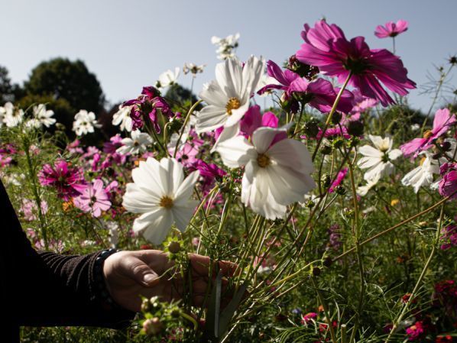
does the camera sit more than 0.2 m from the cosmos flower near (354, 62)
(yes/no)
yes
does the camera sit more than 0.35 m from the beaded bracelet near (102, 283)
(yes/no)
yes
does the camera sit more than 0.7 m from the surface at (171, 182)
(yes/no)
no
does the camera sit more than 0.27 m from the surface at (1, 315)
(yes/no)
yes
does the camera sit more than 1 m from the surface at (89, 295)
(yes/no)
no
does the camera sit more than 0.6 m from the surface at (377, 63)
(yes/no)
no
